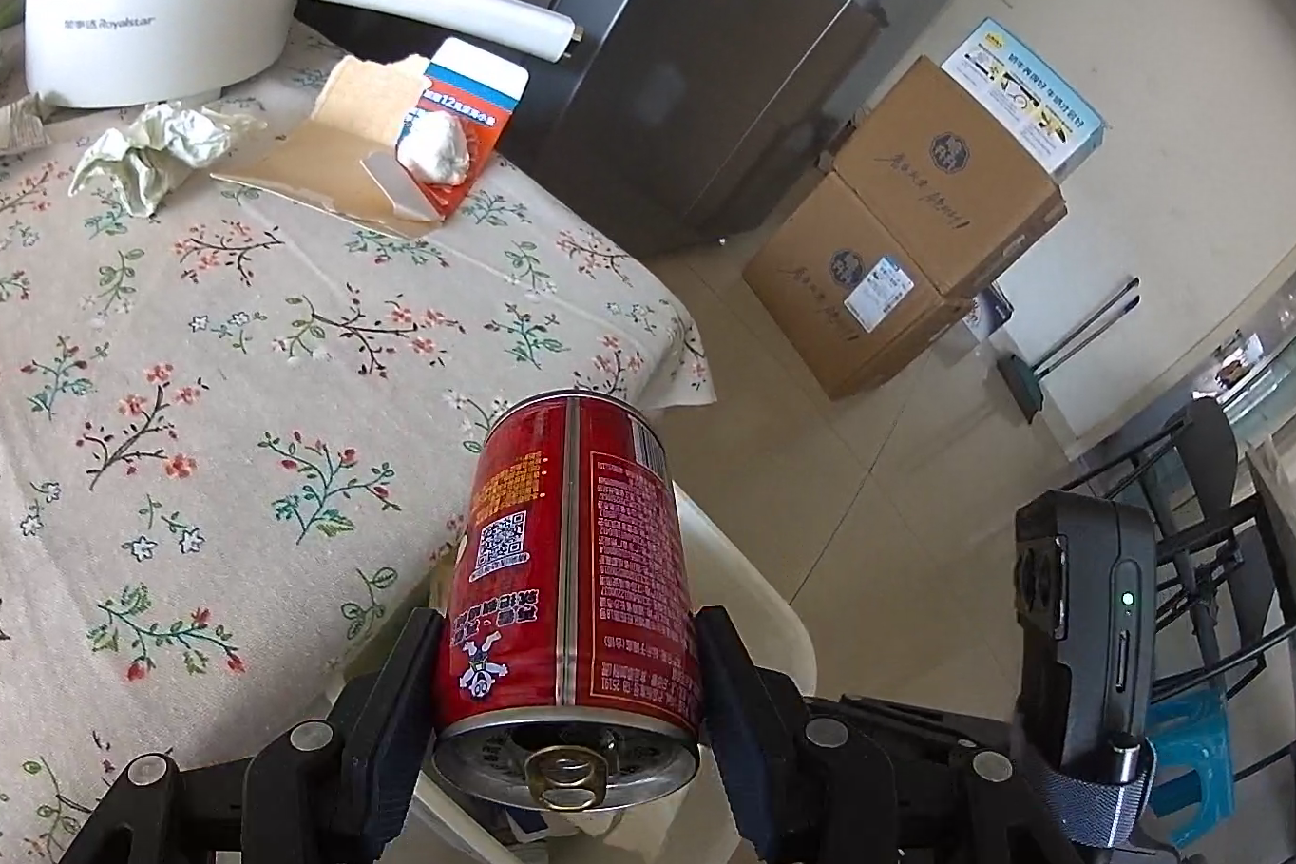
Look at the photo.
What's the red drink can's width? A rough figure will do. 40 mm
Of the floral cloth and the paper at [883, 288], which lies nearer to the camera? the floral cloth
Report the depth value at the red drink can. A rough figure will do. 78 mm
